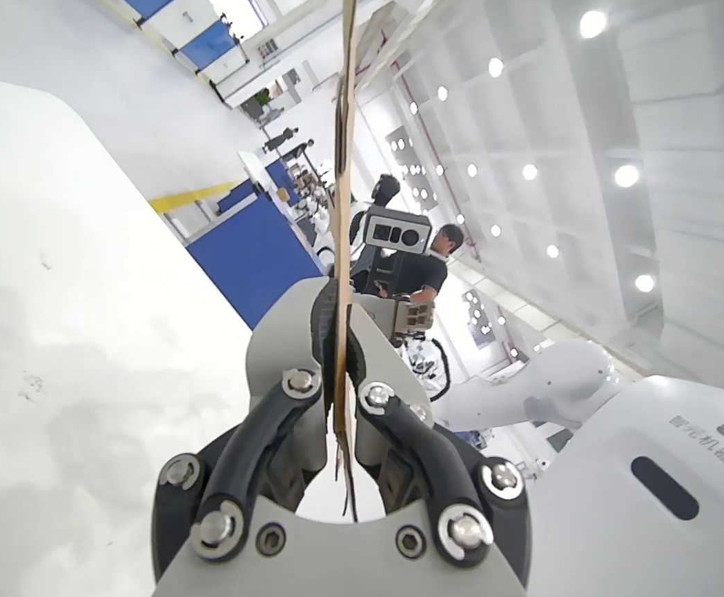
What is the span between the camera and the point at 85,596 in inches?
7.21

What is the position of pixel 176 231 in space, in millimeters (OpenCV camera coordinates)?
(-1243, -449, 2126)

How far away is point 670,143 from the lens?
463.7 cm

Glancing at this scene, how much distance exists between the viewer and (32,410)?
219 millimetres

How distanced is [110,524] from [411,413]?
292 mm

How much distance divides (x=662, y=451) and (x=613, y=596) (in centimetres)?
14.4

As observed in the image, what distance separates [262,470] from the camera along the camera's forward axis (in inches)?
2.81

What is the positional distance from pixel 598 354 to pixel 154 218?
29.98 inches

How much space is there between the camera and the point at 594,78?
4931 millimetres

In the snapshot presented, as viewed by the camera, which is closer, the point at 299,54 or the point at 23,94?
the point at 23,94

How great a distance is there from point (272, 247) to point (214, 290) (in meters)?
0.575

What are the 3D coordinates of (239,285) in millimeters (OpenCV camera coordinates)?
(-458, -48, 1206)

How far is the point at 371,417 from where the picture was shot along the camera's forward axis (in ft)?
0.274

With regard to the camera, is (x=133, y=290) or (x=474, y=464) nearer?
(x=474, y=464)

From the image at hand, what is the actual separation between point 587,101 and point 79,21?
6.308m

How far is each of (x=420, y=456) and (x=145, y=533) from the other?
30.7cm

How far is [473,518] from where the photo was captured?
0.061 metres

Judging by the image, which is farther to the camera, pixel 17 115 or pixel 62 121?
pixel 62 121

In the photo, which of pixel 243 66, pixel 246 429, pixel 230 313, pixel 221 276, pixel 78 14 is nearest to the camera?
pixel 246 429

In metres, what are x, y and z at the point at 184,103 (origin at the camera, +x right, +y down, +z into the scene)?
(-2.185, -2.425, 3.913)

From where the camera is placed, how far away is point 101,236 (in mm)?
399

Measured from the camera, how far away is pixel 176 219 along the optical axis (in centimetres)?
222.1

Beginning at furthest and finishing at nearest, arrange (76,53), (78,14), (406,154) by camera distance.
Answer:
1. (406,154)
2. (78,14)
3. (76,53)
